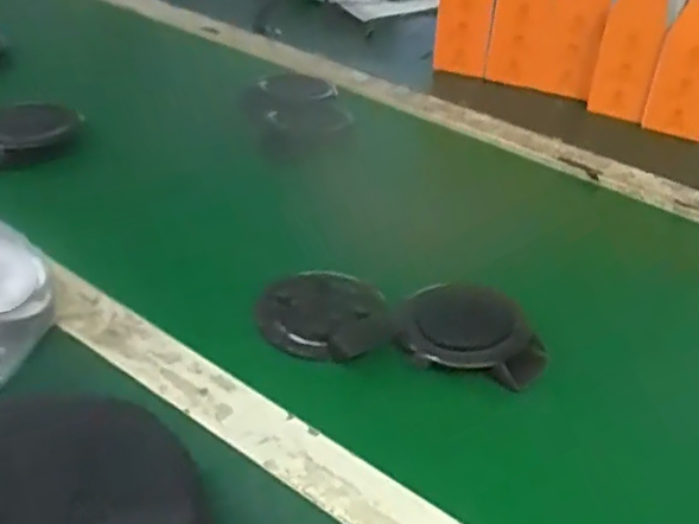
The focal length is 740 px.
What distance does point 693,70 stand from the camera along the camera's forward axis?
2.328ft

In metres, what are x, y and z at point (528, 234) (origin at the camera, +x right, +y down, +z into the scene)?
(0.178, -0.028, 0.719)

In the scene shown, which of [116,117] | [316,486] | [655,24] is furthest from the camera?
[116,117]

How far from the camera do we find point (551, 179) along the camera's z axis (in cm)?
70.4

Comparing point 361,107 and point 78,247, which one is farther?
point 78,247

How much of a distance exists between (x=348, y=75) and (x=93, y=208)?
1.067ft

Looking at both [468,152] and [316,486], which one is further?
[468,152]

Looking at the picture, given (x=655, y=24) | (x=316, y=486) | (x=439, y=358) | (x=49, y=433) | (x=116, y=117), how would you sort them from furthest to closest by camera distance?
(x=116, y=117) → (x=655, y=24) → (x=439, y=358) → (x=316, y=486) → (x=49, y=433)

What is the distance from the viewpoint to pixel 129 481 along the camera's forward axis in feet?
1.103

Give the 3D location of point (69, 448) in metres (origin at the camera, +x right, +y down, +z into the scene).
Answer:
(-0.127, 0.085, 0.349)

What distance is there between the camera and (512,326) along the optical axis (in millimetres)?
487

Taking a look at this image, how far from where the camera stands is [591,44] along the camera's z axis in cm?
75.0

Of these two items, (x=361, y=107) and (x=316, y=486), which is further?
(x=361, y=107)

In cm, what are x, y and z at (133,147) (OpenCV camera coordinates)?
(-23.5, -12.7, 82.2)

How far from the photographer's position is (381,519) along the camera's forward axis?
385 mm

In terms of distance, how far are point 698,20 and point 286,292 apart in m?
0.484

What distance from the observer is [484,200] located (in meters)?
0.747

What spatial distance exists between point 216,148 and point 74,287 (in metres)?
0.340

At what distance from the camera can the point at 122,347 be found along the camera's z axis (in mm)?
477

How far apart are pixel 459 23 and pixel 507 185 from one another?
214 mm

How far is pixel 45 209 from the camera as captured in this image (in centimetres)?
85.0

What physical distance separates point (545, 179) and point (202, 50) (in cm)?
43.9

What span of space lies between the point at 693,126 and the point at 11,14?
0.944 metres
